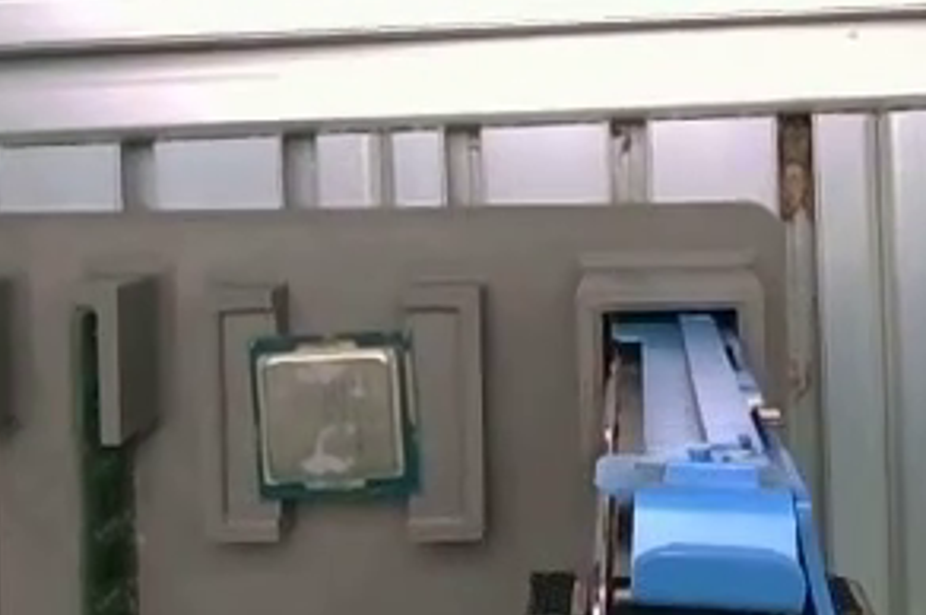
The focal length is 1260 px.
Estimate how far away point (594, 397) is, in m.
0.279
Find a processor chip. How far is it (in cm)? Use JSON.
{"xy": [334, 416], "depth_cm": 28.2}
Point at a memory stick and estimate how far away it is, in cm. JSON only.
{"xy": [112, 578], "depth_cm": 28.4}
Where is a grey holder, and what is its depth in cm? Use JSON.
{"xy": [512, 264], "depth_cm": 29.2}
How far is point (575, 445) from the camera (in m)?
0.293
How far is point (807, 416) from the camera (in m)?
0.302
